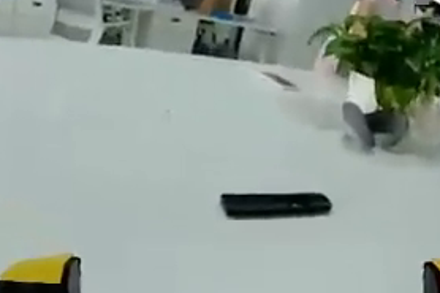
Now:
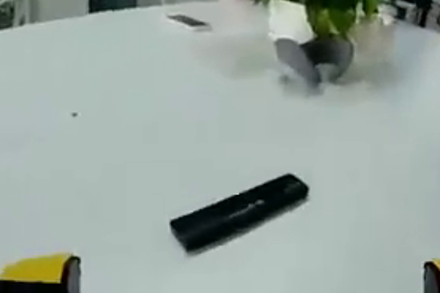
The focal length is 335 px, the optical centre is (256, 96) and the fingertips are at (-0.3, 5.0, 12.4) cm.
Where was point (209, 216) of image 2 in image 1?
[252, 200]
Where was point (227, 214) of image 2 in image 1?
[265, 204]
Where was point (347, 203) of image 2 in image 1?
[366, 224]
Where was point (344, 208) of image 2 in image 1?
[362, 226]
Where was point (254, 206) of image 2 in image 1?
[287, 205]
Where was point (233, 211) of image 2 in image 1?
[271, 203]
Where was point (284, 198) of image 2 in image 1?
[311, 207]
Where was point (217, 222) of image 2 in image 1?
[257, 207]
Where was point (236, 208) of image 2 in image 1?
[273, 201]
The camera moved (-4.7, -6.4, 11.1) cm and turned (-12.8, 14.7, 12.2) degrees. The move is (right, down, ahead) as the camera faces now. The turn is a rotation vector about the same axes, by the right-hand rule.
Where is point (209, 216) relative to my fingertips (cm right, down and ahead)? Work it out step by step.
Match in image 1: (252, 200)
Lens distortion: small
With the camera's turn undone = (252, 200) rotated by (12.8, -14.7, -12.2) degrees = (181, 132)
Parallax in y = 132 - 216 = -84 px
Pixels from centre = 132 - 96 = 36 px
Depth = (focal length × move down - pixels from centre × move ahead) / parallax = (335 × (-6.4) - 36 × 11.1) / (-84) = (-2144 - 399.6) / (-84) = -2543.6 / (-84) = 30.3 cm
Right of the camera ≈ -4.5 cm
Down from the camera ≈ 11.3 cm
From the fingertips = (right, down, depth) - fingertips = (-4.5, 11.3, 30.3) - (-0.3, 5.0, 12.4) = (-4.2, 6.3, 17.9) cm
Between the fingers? no
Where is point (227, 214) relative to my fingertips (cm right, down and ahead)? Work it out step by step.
Match in image 1: (265, 204)
Lens distortion: small
With the camera's turn undone = (265, 204) rotated by (12.8, -14.7, -12.2) degrees = (194, 132)
Parallax in y = 132 - 214 = -82 px
Pixels from centre = 132 - 96 = 36 px
Depth = (focal length × move down - pixels from centre × move ahead) / parallax = (335 × (-6.4) - 36 × 11.1) / (-82) = (-2144 - 399.6) / (-82) = -2543.6 / (-82) = 31.0 cm
Right of the camera ≈ -2.9 cm
Down from the camera ≈ 11.4 cm
From the fingertips = (right, down, depth) - fingertips = (-2.9, 11.4, 31.0) - (-0.3, 5.0, 12.4) = (-2.6, 6.4, 18.6) cm
Between the fingers? no
